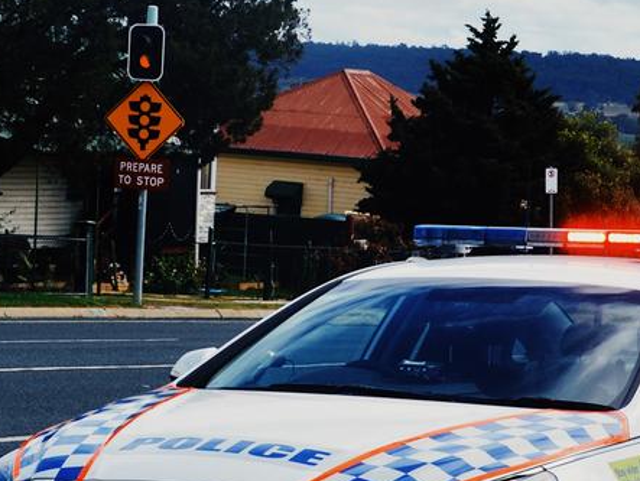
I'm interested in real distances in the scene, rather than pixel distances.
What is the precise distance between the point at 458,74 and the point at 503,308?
40.6 metres

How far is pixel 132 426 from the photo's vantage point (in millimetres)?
5409

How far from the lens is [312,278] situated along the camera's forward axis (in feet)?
120

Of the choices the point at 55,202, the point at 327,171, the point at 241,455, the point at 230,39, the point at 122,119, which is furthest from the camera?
the point at 327,171

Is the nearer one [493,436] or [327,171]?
[493,436]

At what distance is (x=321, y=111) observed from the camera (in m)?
73.2

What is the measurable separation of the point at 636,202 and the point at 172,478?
51561 mm

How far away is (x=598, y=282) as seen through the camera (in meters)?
6.43

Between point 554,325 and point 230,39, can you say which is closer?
point 554,325

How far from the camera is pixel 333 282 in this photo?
7.11m

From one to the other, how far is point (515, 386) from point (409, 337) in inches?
25.7

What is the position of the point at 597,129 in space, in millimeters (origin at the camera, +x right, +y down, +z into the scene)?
(10905, -4373, 69721)

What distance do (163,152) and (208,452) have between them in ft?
102

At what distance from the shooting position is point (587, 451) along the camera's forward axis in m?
5.16

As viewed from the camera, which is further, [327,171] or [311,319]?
[327,171]

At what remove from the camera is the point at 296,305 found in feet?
22.8

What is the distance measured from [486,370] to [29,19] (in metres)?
24.4

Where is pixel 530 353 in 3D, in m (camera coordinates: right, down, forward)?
(0.72, 0.39, 6.06)

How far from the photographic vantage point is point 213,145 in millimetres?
36211

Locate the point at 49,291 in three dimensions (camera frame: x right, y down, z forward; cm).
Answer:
(-460, 86, 2999)

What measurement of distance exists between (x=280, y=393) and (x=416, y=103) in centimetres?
4147

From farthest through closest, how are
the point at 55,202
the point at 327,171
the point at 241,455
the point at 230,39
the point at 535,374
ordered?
1. the point at 327,171
2. the point at 55,202
3. the point at 230,39
4. the point at 535,374
5. the point at 241,455

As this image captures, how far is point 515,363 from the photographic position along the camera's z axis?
6021 millimetres
